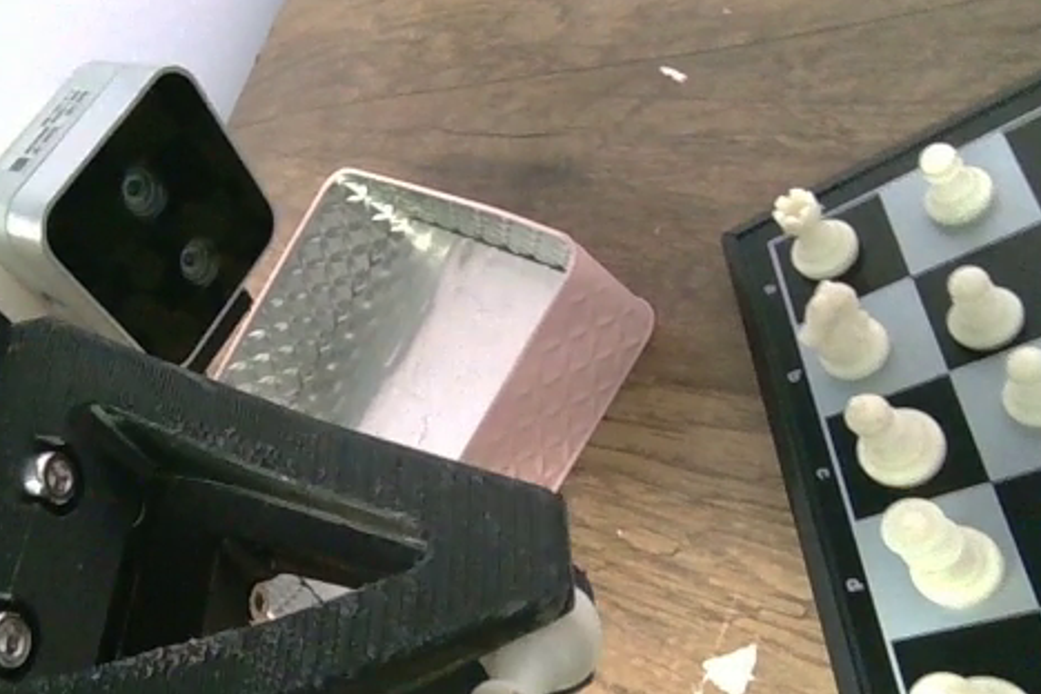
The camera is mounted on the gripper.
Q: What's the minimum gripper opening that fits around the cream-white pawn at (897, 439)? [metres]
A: 0.019 m.
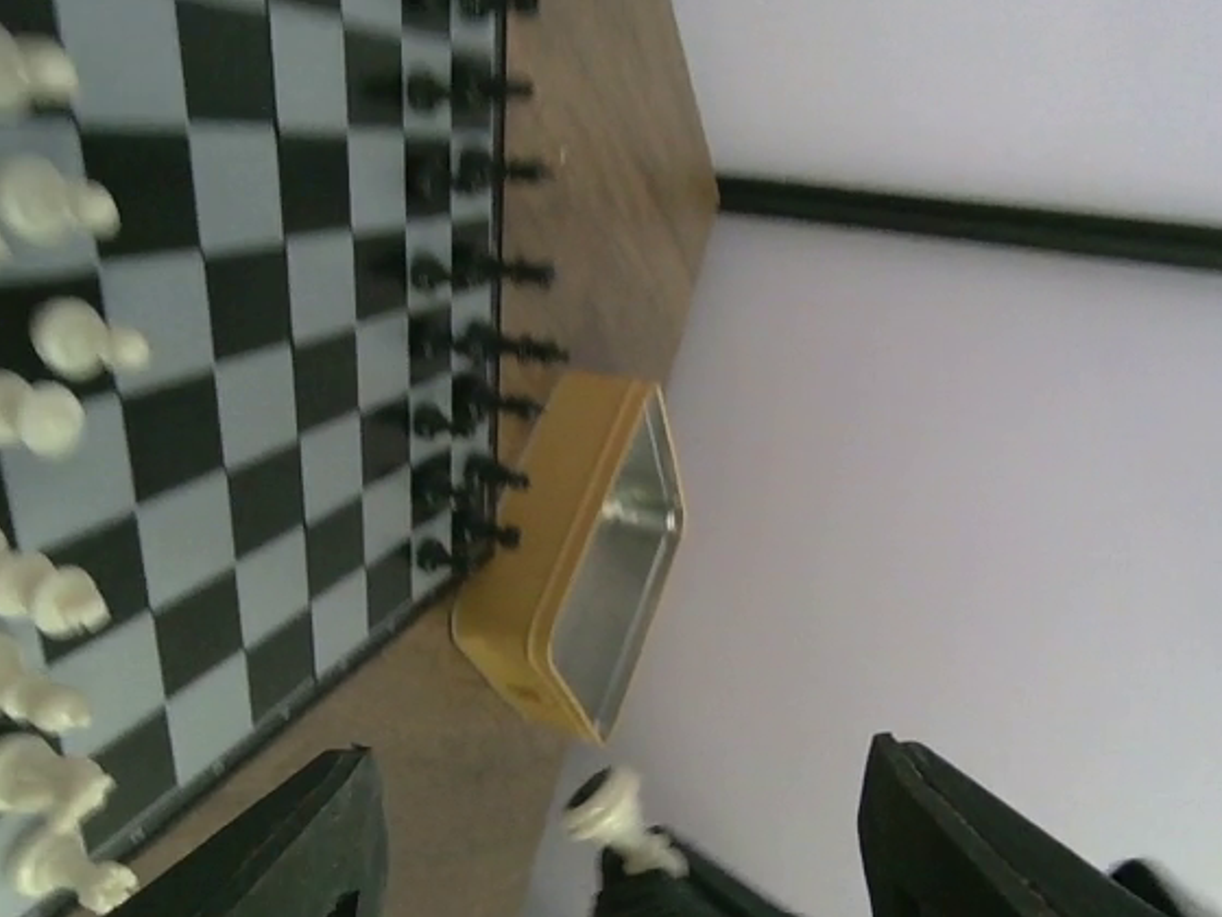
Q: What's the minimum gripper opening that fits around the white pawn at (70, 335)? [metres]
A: 0.015 m.
